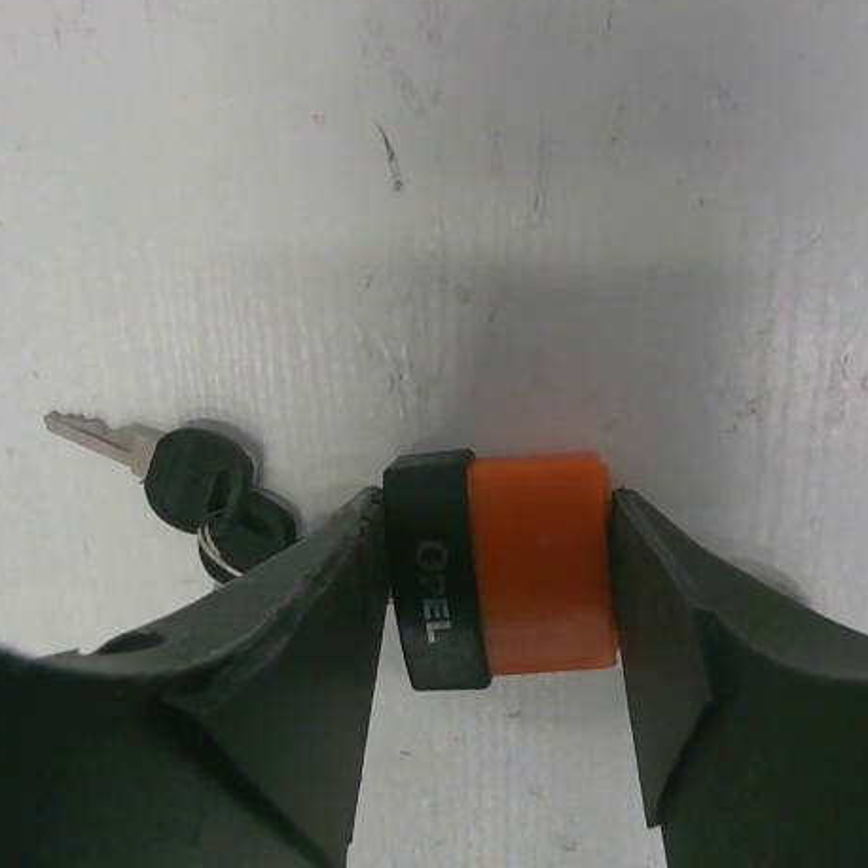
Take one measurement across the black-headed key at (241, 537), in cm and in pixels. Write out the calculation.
Real span ≈ 2.2 cm
Endpoints: (203, 562), (286, 510)
Apparent span = √((286 - 203)² + (562 - 510)²) = 98 px
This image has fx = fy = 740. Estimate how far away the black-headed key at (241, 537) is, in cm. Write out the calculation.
Distance = focal length · real span / apparent span = 740 · 2.2 / 98 = 16.6 cm
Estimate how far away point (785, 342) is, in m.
0.14
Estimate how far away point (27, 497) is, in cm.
17.5
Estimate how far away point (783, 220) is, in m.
0.14
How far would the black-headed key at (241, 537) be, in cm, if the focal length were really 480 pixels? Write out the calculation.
Distance = focal length · real span / apparent span = 480 · 2.2 / 98 = 10.8 cm
